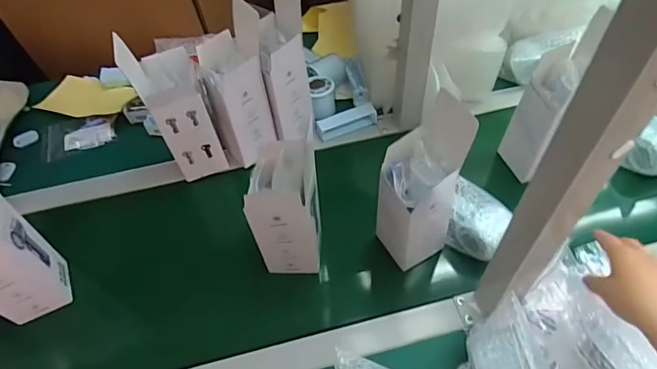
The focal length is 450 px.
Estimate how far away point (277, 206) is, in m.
0.53
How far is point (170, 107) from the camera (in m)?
0.61
